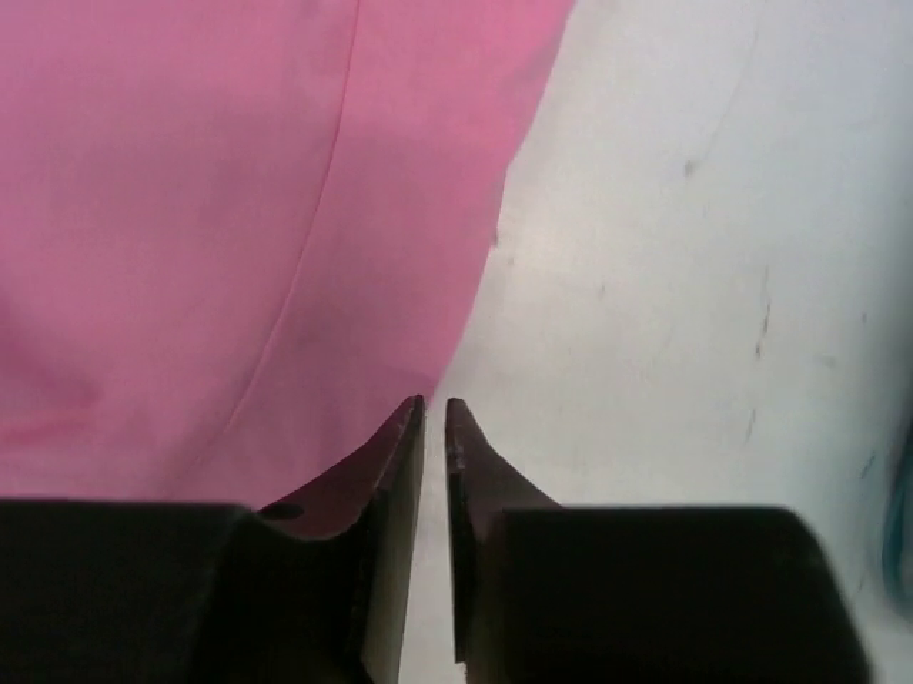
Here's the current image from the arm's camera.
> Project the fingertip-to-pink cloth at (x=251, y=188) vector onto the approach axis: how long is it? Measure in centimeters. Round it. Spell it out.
Five centimetres
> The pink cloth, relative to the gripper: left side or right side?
Left
